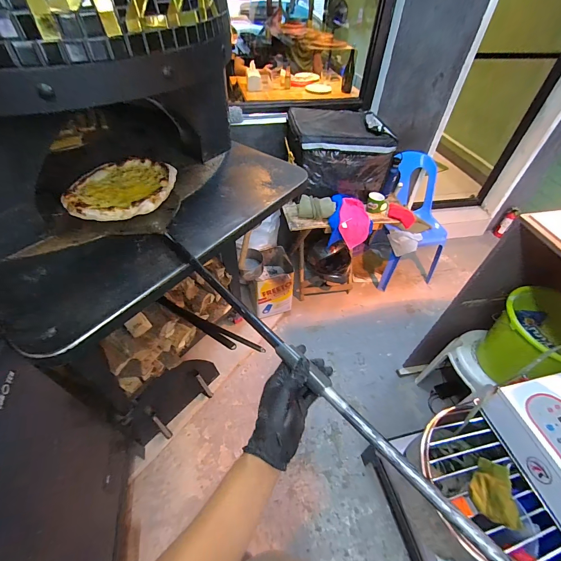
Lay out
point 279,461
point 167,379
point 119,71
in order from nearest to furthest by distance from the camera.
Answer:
point 279,461 → point 119,71 → point 167,379

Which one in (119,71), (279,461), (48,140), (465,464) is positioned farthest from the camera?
(465,464)

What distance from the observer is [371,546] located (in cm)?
121.7

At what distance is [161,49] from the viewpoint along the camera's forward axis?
464 millimetres

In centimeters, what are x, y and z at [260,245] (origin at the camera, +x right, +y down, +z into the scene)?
(-11.8, -20.5, 177.8)

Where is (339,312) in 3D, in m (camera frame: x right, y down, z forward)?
(0.391, 0.212, 1.980)

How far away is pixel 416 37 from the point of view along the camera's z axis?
1493 mm

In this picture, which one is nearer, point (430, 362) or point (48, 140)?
point (48, 140)

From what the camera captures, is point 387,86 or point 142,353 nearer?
point 142,353

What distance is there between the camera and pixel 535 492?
768mm

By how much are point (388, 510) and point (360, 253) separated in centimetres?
143.1

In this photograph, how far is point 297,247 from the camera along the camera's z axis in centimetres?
194.5

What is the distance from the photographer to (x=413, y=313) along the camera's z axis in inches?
77.19

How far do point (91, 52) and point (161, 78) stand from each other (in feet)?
0.323

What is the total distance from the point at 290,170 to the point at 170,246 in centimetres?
47.4

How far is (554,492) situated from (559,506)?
1.18 inches

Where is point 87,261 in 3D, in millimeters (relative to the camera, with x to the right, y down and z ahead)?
(-415, -40, 642)

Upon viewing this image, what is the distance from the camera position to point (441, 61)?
1.608 meters

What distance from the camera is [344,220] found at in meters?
1.489

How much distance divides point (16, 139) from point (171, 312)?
0.807 m

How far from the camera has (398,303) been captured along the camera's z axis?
1.978m

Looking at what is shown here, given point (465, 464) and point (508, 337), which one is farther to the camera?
point (508, 337)

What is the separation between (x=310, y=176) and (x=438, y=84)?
3.154 feet
